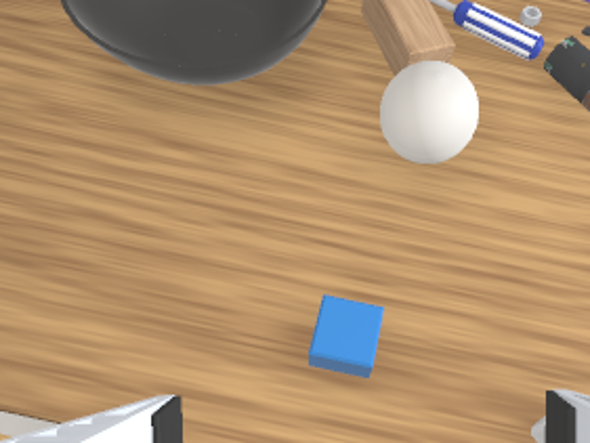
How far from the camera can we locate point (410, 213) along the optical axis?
0.292 metres

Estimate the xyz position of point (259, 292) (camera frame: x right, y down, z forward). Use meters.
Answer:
(-0.018, 0.039, 0.271)

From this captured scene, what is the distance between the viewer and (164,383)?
249mm

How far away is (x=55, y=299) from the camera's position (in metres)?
0.274

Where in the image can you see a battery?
(584, 76)

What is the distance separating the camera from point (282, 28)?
359 mm

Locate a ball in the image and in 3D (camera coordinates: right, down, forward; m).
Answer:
(429, 112), at (0.071, -0.057, 0.265)

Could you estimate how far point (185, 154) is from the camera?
318 millimetres

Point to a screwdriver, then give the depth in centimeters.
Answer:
(492, 28), 34.8 centimeters

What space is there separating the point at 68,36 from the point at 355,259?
0.247m

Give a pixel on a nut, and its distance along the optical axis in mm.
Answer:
[530,15], 373 mm

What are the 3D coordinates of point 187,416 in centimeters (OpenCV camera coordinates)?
(-5.0, 9.3, 24.0)

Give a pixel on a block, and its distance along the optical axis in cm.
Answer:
(345,336), 23.1 cm

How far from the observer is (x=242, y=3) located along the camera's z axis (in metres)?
0.378

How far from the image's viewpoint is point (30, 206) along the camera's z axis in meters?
0.303

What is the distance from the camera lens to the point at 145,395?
0.246 meters
